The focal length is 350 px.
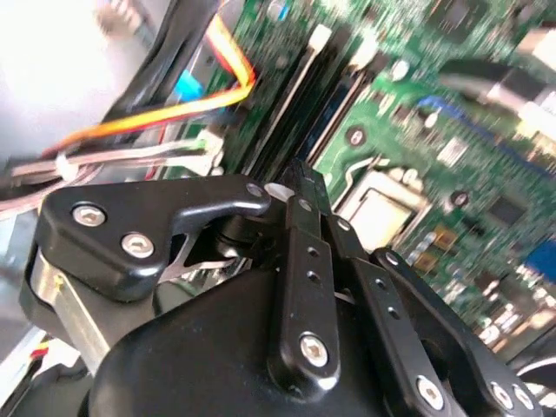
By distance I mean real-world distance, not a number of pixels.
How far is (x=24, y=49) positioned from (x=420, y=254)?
25.0 centimetres

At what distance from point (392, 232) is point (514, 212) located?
76 millimetres

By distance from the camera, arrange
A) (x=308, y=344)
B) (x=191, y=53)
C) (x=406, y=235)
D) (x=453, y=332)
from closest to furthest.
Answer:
(x=308, y=344) < (x=453, y=332) < (x=191, y=53) < (x=406, y=235)

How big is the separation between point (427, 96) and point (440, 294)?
0.137 m

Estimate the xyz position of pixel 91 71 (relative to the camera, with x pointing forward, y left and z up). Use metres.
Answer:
(0.184, 0.100, 0.073)

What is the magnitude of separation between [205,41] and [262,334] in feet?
0.346

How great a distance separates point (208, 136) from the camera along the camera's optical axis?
16.3cm

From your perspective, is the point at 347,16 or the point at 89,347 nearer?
the point at 89,347

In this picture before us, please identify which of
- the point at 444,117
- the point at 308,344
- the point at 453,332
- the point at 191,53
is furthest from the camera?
the point at 444,117

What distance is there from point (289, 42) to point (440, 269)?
17.0cm

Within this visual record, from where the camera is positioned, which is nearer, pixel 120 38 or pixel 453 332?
pixel 453 332

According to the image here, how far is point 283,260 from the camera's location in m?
0.090

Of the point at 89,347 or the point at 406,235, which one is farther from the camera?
the point at 406,235

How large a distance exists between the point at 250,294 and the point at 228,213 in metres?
0.033

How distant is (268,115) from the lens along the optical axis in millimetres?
178

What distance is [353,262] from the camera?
0.327ft

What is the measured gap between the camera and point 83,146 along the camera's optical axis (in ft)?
0.436

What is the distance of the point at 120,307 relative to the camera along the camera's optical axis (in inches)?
2.73

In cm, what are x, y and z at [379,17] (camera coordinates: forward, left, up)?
(16.0, -4.8, 8.8)

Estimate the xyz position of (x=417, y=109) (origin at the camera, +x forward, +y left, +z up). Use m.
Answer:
(0.179, -0.073, 0.051)

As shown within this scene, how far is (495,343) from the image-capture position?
24.5 centimetres

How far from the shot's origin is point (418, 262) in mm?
215

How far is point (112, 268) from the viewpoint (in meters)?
0.066
